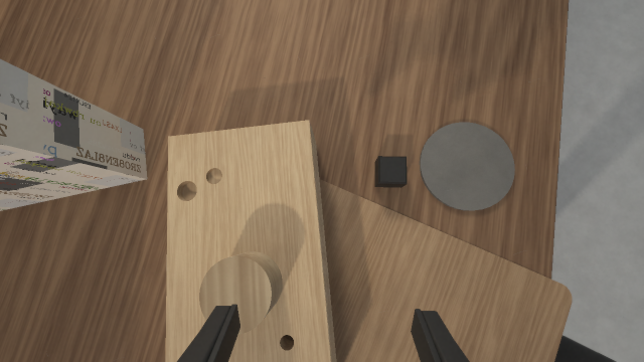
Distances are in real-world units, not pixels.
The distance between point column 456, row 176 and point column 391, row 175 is 0.067 m.
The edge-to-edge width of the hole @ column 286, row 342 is 0.010 m.
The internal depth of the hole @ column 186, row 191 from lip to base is 0.007 m.
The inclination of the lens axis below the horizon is 79°.
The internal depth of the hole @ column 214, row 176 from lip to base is 0.004 m.
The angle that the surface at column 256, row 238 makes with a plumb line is 90°.
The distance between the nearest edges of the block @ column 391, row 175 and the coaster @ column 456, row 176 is 0.018 m.
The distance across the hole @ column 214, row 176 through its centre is 0.013 m.
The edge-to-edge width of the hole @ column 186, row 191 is 0.016 m.
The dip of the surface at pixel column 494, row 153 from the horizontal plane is 0°.
